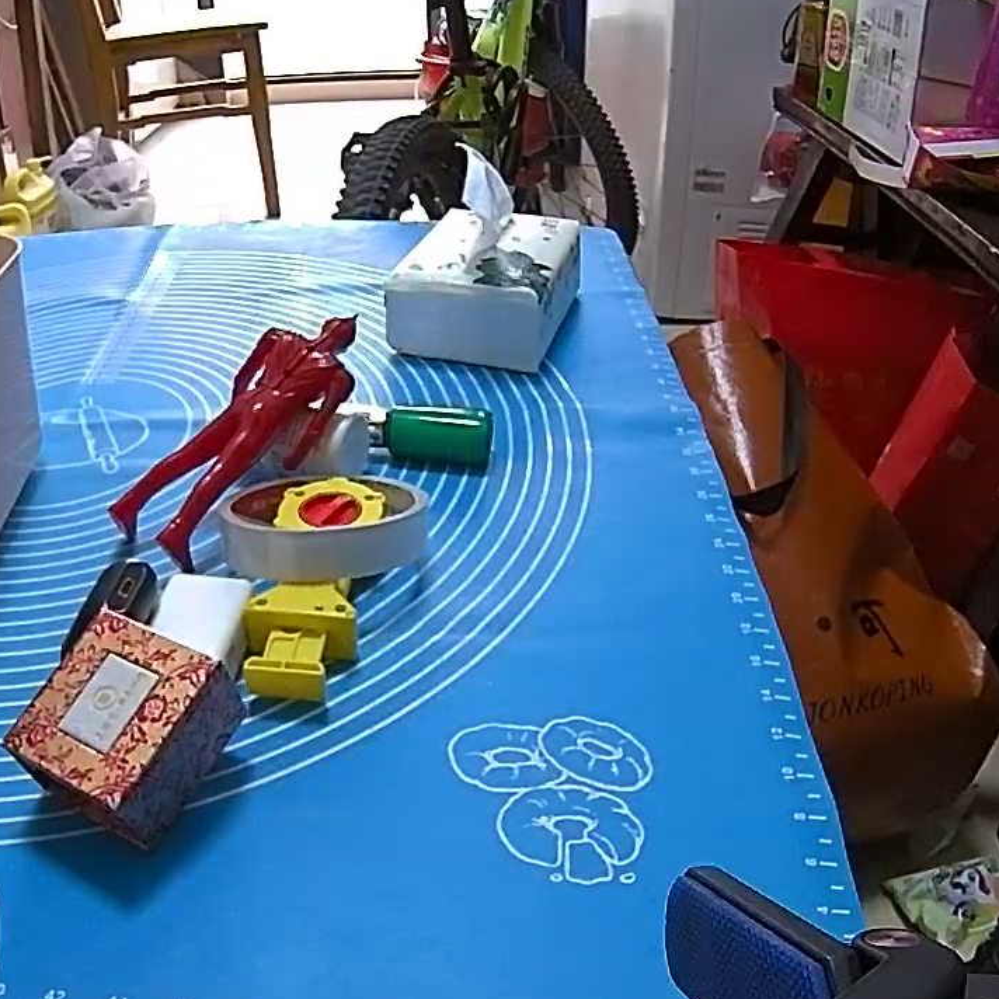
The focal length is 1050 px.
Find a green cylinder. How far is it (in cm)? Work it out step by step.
Location: (435, 434)
Edge pixels: (382, 437), (491, 441)
Size in the image = √((491 - 382)² + (441 - 437)²) = 109 px
True size ≈ 5.2 cm
Depth = focal length × true size / size in the image = 1050 × 5.2 / 109 = 50.1 cm
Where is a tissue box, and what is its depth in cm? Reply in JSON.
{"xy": [481, 289], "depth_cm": 54.5}
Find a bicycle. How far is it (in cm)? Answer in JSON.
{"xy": [494, 70], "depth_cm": 108.8}
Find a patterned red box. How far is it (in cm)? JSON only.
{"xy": [129, 723], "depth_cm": 31.8}
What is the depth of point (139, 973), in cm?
29.7
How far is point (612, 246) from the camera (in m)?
0.72
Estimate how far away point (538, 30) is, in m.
1.40
